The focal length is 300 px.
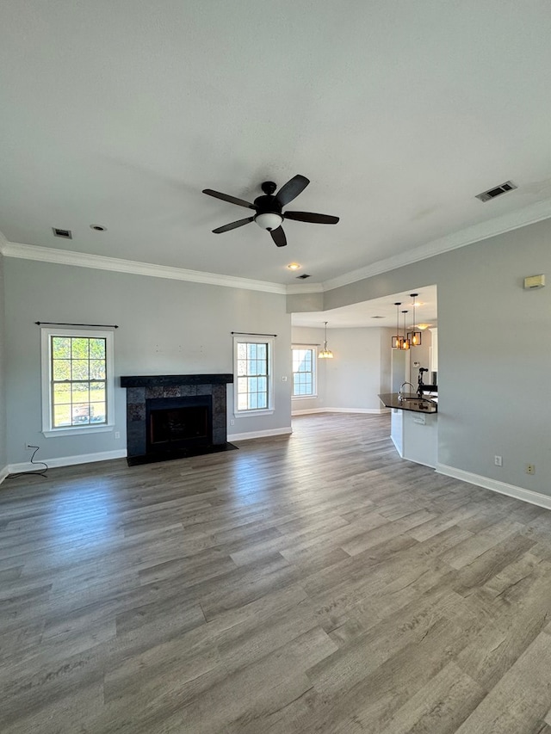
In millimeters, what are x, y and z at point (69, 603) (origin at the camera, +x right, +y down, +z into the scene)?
(-1361, 1563, 2002)

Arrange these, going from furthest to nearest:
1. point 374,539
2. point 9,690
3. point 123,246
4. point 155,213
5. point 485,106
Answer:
point 123,246
point 155,213
point 374,539
point 485,106
point 9,690

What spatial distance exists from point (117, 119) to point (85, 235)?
2390 millimetres

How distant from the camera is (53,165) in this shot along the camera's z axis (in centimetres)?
261

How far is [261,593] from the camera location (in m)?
2.07

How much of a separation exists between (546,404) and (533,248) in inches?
67.7

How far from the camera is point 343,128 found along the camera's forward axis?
7.22ft

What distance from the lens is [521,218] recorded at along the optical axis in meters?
3.39

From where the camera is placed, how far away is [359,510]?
10.5ft

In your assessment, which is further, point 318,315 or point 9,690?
point 318,315

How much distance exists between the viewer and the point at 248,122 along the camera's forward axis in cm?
215

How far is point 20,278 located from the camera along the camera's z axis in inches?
173

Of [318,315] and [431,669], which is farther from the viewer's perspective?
[318,315]

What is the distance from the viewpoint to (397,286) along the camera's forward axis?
489 centimetres

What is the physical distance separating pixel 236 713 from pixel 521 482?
365cm

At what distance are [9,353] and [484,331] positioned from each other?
644 cm

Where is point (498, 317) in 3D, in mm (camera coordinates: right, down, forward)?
(2673, -600, 3643)

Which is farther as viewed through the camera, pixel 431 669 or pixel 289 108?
pixel 289 108

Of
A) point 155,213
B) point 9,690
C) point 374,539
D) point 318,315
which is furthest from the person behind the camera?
point 318,315

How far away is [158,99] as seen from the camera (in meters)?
1.96

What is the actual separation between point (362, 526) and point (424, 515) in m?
0.72

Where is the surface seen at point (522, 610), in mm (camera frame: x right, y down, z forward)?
(1552, 1533, 1908)

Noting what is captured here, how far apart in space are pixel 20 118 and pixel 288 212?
2027mm
